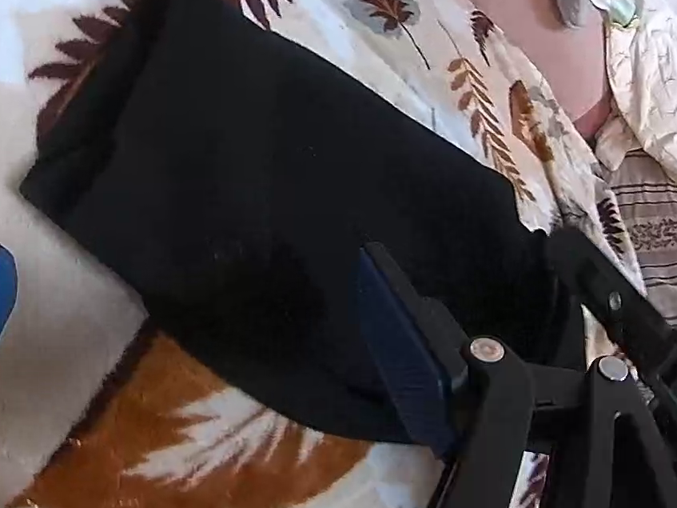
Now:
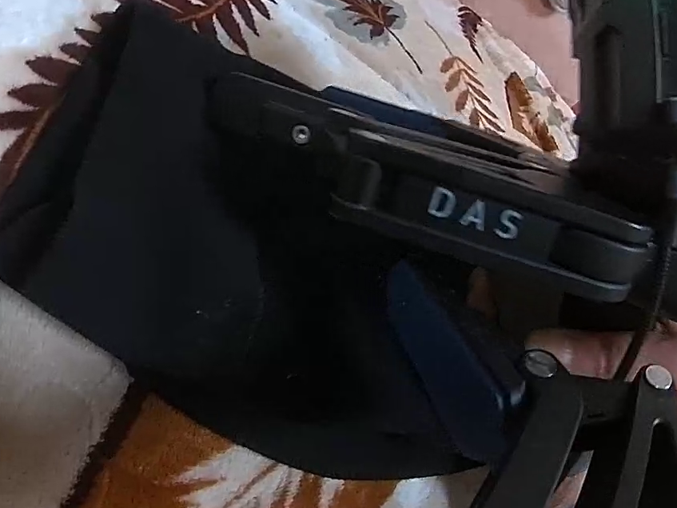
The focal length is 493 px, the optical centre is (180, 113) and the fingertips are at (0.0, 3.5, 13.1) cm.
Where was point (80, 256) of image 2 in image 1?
[114, 197]
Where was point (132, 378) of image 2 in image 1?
[147, 313]
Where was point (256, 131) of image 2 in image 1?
[277, 104]
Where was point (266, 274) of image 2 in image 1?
[273, 232]
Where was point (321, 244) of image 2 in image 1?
[324, 211]
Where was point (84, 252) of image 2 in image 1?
[118, 193]
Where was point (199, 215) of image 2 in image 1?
[220, 172]
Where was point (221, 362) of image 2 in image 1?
[227, 306]
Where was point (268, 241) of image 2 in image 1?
[278, 202]
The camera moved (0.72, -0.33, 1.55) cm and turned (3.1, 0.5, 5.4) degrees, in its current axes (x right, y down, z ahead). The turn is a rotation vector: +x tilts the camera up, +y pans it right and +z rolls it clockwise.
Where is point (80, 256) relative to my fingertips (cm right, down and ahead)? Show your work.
In image 1: (114, 197)
Lens distortion: too large to triangulate
Depth by eye: about 11.3 cm
Right of the camera: about -2.4 cm
Down from the camera: about 3.4 cm
From the fingertips = (right, down, depth) - fingertips = (-2.4, 3.4, 11.3) - (0.0, 3.5, 13.1) = (-2.4, -0.1, -1.8) cm
Is that point where the fingertips would close? maybe
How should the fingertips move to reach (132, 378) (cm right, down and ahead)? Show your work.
In image 1: (147, 313)
Lens distortion: too large to triangulate
Depth by eye: about 11.3 cm
Right of the camera: about -1.2 cm
Down from the camera: about 6.8 cm
From the fingertips = (right, down, depth) - fingertips = (-1.2, 6.8, 11.3) - (0.0, 3.5, 13.1) = (-1.2, 3.3, -1.8) cm
Is that point where the fingertips would close? no
